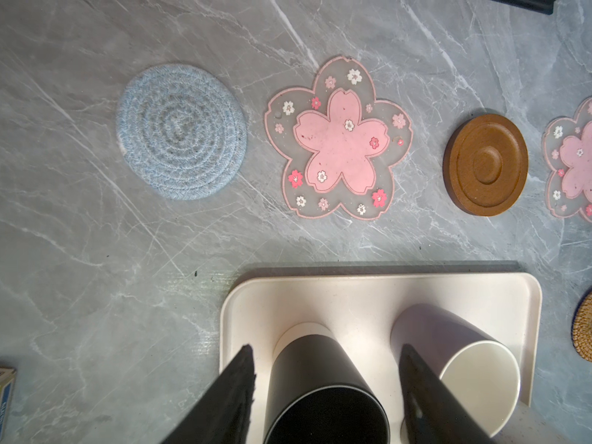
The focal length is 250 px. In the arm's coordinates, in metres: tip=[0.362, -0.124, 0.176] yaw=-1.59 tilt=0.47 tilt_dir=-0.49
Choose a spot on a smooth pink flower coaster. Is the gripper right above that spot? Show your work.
Smooth pink flower coaster: pixel (338, 140)
Spot straight below the gripper: (288, 262)
Offset right in the image ≈ 0.051 m
Offset up in the image ≈ 0.117 m
Image right, in the arm's axes = (cos(yaw), sin(yaw)) = (cos(-1.59), sin(-1.59)) = (-0.019, -1.000)
Image up, in the arm's axes = (-sin(yaw), cos(yaw)) = (1.000, -0.019)
Move = offset right × image right + offset up × image up = 0.051 × (-0.019, -1.000) + 0.117 × (1.000, -0.019) = (0.116, -0.053) m
New position = tip + move = (0.362, -0.124) + (0.116, -0.053) = (0.478, -0.177) m
Distance to move = √(0.116² + (-0.053)²) = 0.128 m
Lined up (within 0.02 m)? 0.128 ≥ 0.02, so no
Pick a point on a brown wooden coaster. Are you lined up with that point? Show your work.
Brown wooden coaster: pixel (486, 165)
Spot straight below the gripper: (288, 262)
Offset right in the image ≈ 0.232 m
Offset up in the image ≈ 0.098 m
Image right, in the arm's axes = (cos(yaw), sin(yaw)) = (cos(-1.59), sin(-1.59)) = (-0.019, -1.000)
Image up, in the arm's axes = (-sin(yaw), cos(yaw)) = (1.000, -0.019)
Move = offset right × image right + offset up × image up = 0.232 × (-0.019, -1.000) + 0.098 × (1.000, -0.019) = (0.094, -0.234) m
New position = tip + move = (0.362, -0.124) + (0.094, -0.234) = (0.456, -0.358) m
Distance to move = √(0.094² + (-0.234)²) = 0.252 m
Lined up (within 0.02 m)? 0.252 ≥ 0.02, so no
